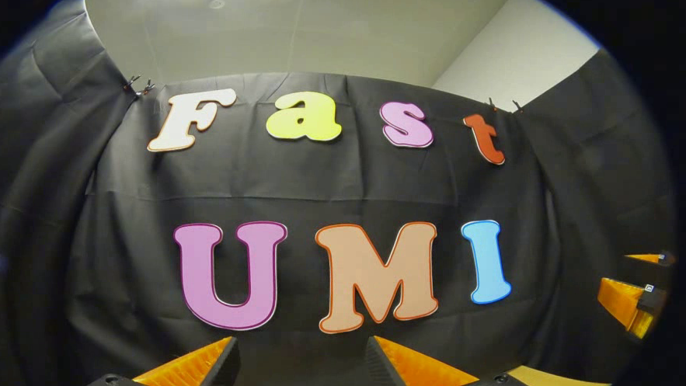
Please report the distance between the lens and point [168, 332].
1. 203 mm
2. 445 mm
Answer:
2
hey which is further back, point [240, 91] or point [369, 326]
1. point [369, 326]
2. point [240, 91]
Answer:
2
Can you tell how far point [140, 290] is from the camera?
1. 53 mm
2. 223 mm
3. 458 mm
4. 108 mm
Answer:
3
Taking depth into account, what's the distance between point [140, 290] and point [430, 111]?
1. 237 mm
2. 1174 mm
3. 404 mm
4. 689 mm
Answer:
2
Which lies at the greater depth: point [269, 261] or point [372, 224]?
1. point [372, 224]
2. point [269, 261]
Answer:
1
